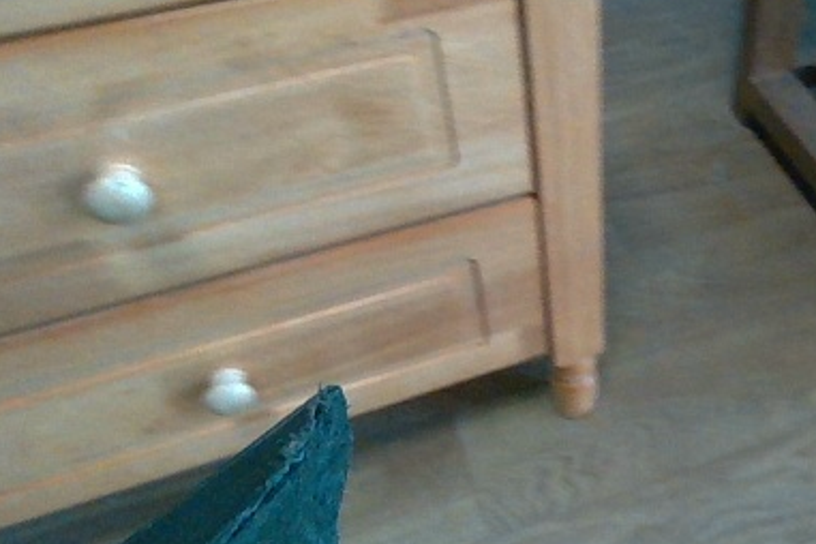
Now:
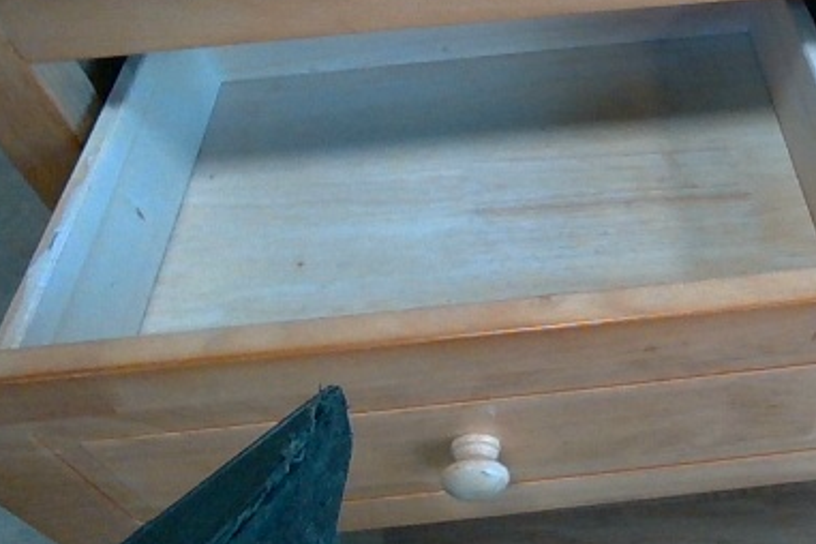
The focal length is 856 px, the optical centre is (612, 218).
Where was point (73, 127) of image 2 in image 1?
out of view
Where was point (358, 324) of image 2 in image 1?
out of view
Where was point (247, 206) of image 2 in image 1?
out of view
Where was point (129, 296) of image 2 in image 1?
out of view
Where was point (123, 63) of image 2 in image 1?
out of view
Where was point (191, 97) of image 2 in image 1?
out of view
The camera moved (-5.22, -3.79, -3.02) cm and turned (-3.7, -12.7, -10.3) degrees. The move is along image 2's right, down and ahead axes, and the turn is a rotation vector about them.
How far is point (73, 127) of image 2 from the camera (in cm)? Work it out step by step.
Same point in image 1: out of view, so can't triangulate
Depth by eye: about 40.5 cm
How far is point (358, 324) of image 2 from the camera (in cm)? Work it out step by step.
Same point in image 1: out of view, so can't triangulate
Depth by eye: about 28.1 cm
